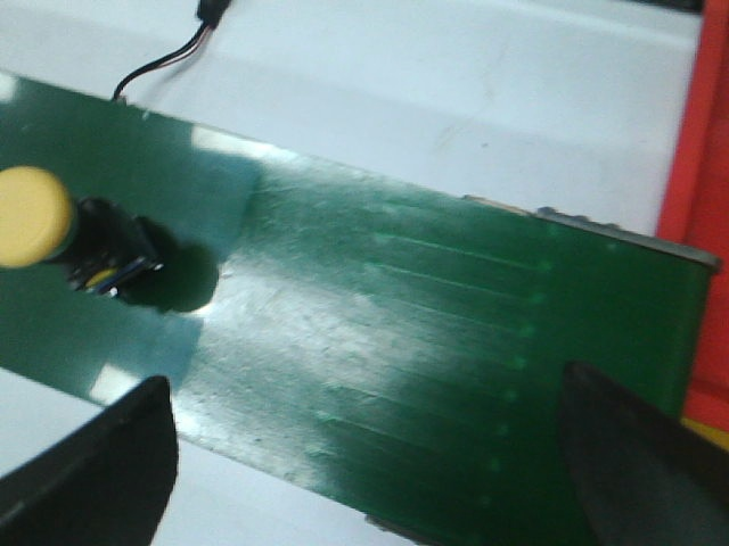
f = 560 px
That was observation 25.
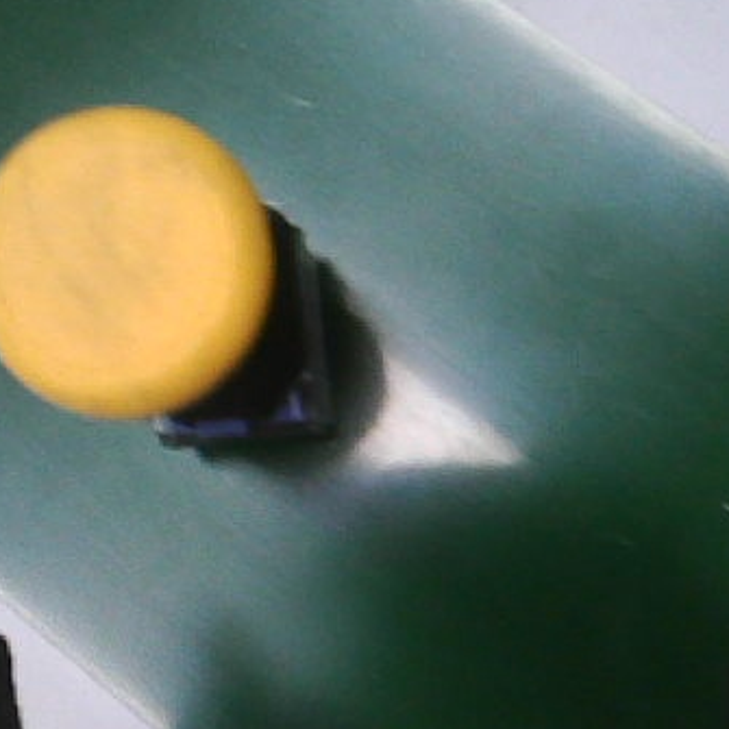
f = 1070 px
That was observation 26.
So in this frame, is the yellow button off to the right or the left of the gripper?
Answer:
Left.
